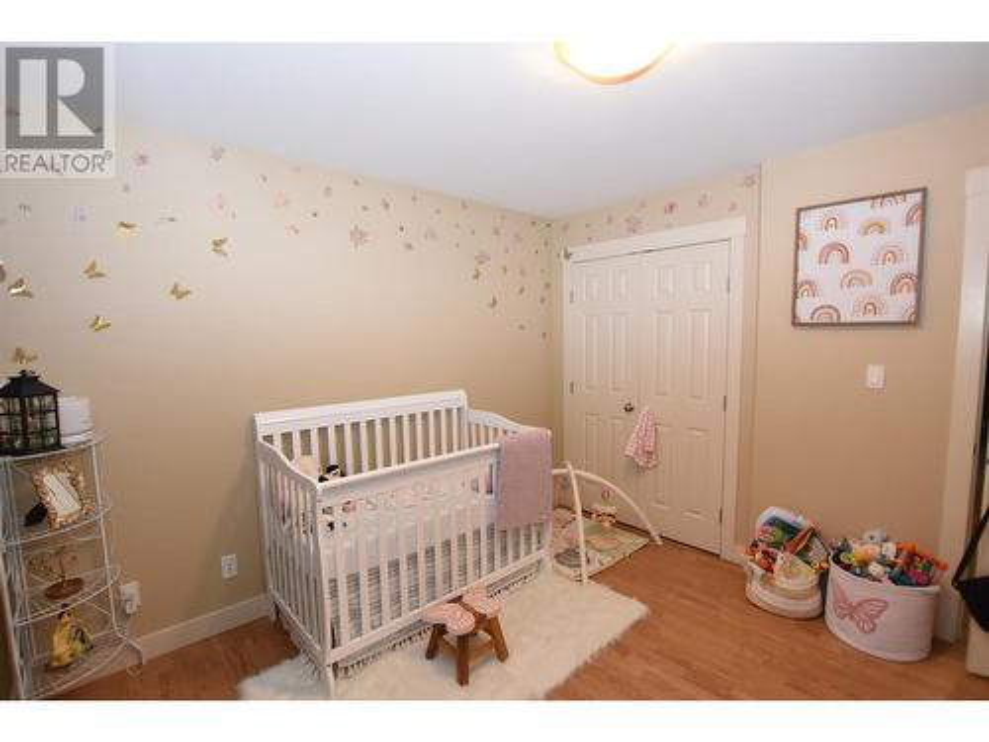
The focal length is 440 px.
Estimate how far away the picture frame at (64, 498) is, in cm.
149.6
